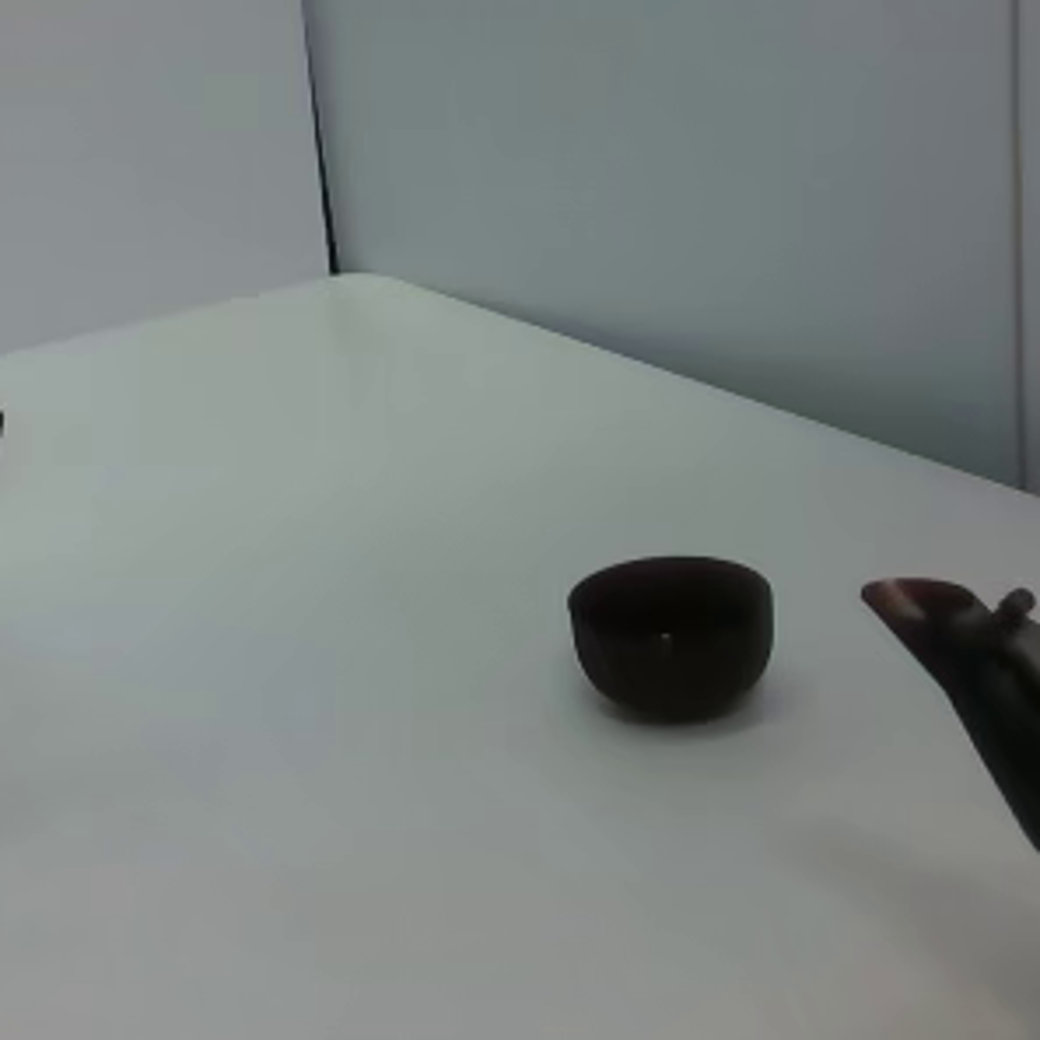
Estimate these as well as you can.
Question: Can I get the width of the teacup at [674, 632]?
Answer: Something like 0.048 m.

